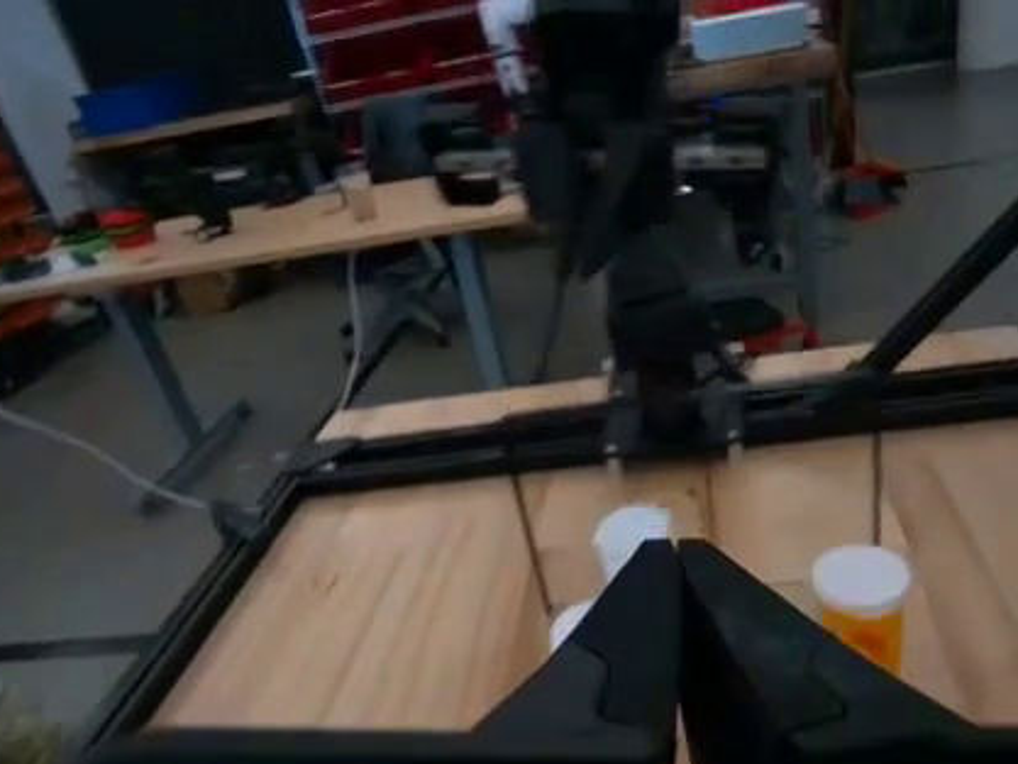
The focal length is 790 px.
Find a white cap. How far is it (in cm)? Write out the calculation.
Pixel: (860, 572)
Endpoints: (814, 580), (909, 580)
Apparent span = 909 - 814 = 95 px
Real span: about 4.4 cm
Distance from the camera = focal length * real span / apparent span = 790 * 4.4 / 95 = 36.6 cm
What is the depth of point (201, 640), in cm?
59.9
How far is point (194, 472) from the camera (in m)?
2.843
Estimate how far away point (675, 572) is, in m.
0.093
